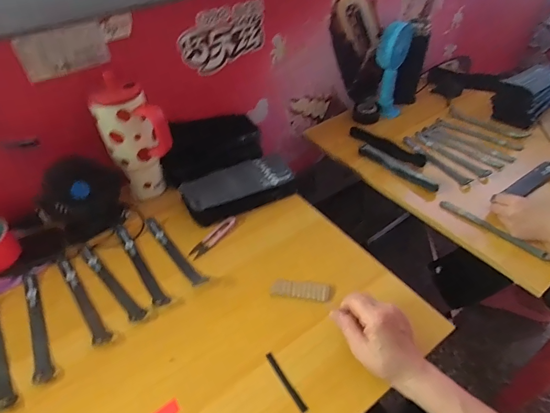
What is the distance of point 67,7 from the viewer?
633 mm

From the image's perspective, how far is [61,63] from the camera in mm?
596

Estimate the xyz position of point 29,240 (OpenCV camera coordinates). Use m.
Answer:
(-0.434, 0.061, 0.651)

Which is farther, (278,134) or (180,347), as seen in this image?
(278,134)

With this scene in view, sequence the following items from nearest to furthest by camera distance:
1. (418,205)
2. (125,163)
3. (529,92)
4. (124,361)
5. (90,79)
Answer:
1. (124,361)
2. (90,79)
3. (125,163)
4. (418,205)
5. (529,92)

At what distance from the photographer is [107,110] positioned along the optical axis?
59.3cm

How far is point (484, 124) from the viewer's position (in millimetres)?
937

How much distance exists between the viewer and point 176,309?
548 millimetres

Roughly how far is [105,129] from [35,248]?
0.24 metres

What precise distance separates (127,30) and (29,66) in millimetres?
158

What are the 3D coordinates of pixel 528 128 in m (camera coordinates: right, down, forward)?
(0.626, -0.192, 0.910)

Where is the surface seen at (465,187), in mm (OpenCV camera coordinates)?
(408, -41, 788)

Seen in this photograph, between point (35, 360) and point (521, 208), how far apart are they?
0.80m

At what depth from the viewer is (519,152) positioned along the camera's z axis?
2.908ft

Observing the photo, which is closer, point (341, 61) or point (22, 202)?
point (22, 202)

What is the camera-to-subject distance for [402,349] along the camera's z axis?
431 millimetres

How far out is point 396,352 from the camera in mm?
428

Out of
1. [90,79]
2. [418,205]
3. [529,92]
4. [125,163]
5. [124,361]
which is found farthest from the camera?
[529,92]

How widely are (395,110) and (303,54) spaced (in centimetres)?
30.9

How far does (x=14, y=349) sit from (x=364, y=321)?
0.48 meters

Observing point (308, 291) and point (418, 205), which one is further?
point (418, 205)

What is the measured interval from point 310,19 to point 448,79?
0.48 meters

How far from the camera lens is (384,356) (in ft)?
1.41
